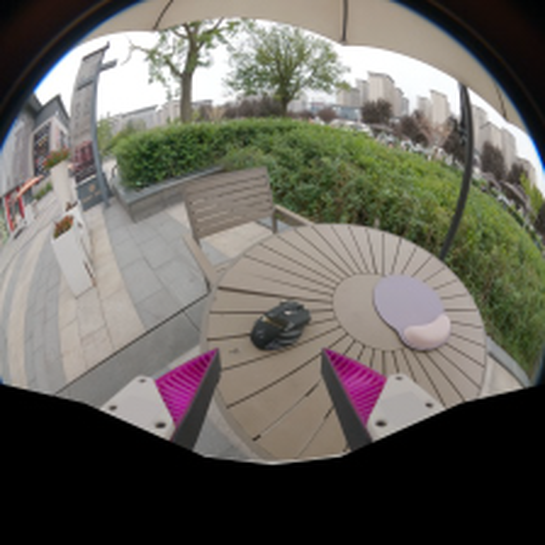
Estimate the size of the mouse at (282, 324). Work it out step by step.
Actual span ≈ 11.1 cm
Edges: (260, 347), (300, 307)
Span in pixels = √((300 − 260)² + (347 − 307)²) = 57 px
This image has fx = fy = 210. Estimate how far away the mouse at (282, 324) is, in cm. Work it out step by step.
Distance = focal length × actual span / span in pixels = 210 × 11.1 / 57 = 40.9 cm
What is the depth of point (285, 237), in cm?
69.9
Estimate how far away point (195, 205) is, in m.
0.969
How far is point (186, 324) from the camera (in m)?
1.365
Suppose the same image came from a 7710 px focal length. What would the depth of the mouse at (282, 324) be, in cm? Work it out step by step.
Distance = focal length × actual span / span in pixels = 7710 × 11.1 / 57 = 1501.4 cm
